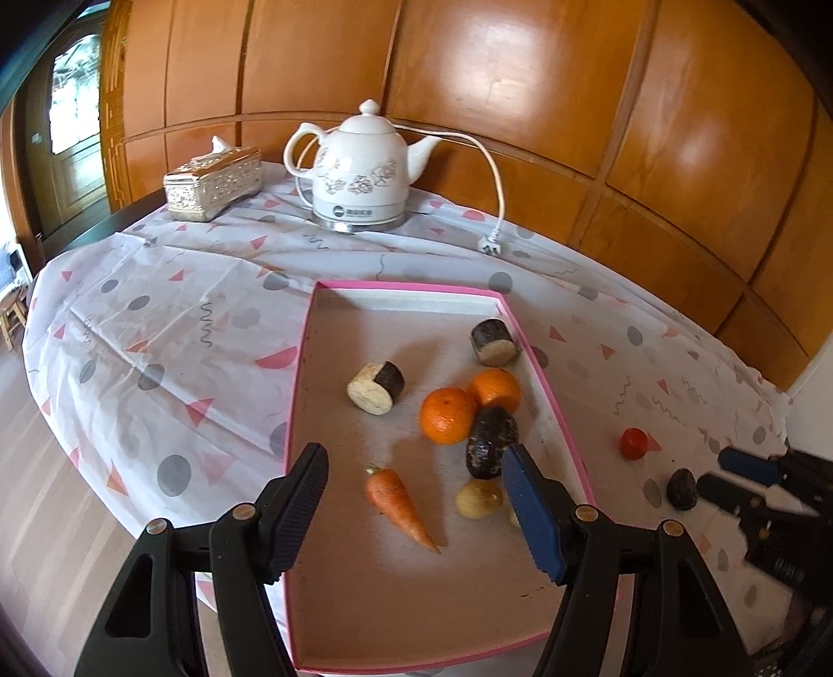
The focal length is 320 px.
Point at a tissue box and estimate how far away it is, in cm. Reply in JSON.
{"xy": [206, 184], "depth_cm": 37.7}
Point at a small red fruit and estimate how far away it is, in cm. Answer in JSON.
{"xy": [634, 440], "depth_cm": 23.2}
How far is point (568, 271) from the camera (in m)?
0.447
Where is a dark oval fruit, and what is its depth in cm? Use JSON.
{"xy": [495, 428], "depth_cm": 18.7}
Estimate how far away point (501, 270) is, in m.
0.367
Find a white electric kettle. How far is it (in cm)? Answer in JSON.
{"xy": [363, 172], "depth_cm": 36.3}
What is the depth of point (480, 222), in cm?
47.6
